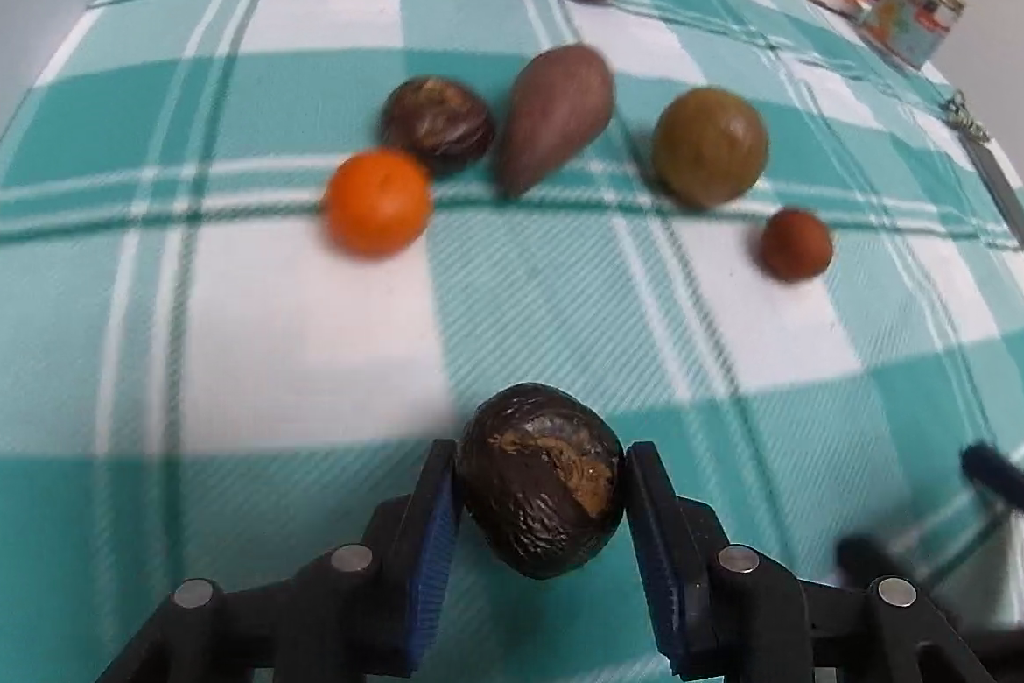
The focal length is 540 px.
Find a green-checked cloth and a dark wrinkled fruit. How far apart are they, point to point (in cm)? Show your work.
Green-checked cloth: pixel (160, 387), depth ≈ 12.3 cm
Dark wrinkled fruit: pixel (539, 466), depth ≈ 10.6 cm
Offset in the image plane ≈ 10.6 cm
Depth offset = 12.3 - 10.6 = 1.7 cm
Straight-line distance = √(offset in the image plane² + depth offset²) = √(10.6² + 1.7²) = 10.7 cm
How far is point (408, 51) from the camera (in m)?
0.22
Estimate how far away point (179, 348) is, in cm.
13.0
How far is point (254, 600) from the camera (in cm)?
6.7
